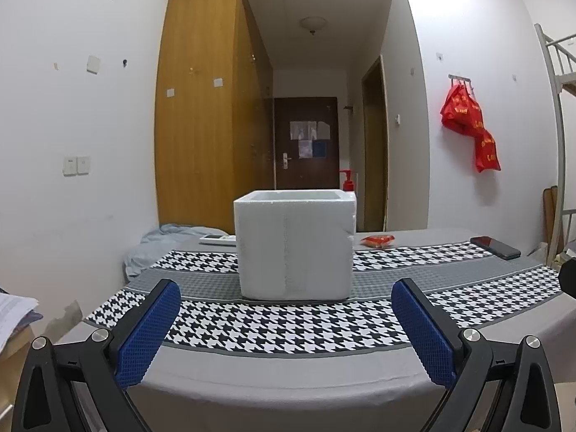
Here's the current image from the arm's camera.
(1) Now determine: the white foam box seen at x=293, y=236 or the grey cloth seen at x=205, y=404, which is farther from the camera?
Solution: The white foam box
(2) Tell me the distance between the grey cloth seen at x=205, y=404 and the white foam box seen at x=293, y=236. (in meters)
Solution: 0.255m
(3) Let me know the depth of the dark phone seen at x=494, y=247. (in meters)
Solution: 0.491m
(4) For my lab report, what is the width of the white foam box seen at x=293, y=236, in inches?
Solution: 6.8in
